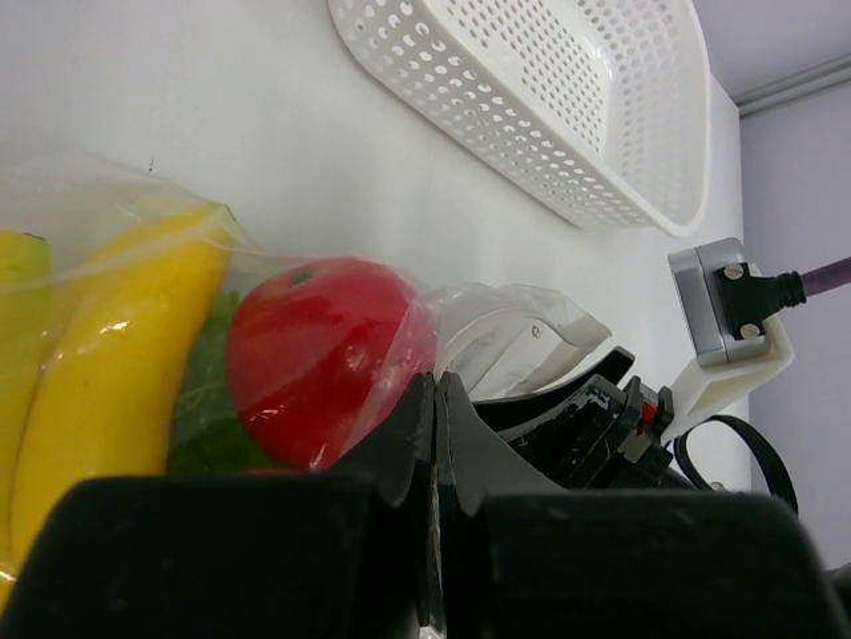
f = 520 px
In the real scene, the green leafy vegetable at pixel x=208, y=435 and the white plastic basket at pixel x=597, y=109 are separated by 0.444 m, point to point.
